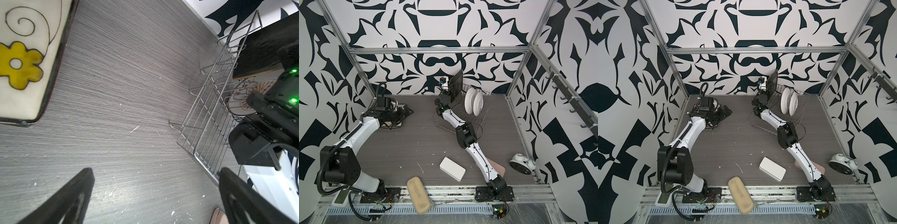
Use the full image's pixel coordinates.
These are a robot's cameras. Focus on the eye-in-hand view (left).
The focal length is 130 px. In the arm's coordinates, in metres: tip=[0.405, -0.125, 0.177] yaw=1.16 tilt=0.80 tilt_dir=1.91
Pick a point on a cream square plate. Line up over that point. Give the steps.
Cream square plate: at (12, 49)
Where the gripper would land: (94, 137)
Error right in the image ≈ -0.097 m
Error up in the image ≈ 0.109 m
Image right, in the arm's axes = (cos(yaw), sin(yaw)) = (cos(1.16), sin(1.16)) = (0.399, 0.917)
Image up, in the arm's axes = (-sin(yaw), cos(yaw)) = (-0.917, 0.399)
Move = error right * image right + error up * image up = -0.097 * (0.399, 0.917) + 0.109 * (-0.917, 0.399) = (-0.139, -0.045) m
Target = tip + move = (0.405, -0.125) + (-0.139, -0.045) = (0.266, -0.170) m
Distance to move = sqrt((-0.139)^2 + (-0.045)^2) = 0.146 m
Lined up before the move (within 0.02 m)? 0.146 >= 0.02, so no
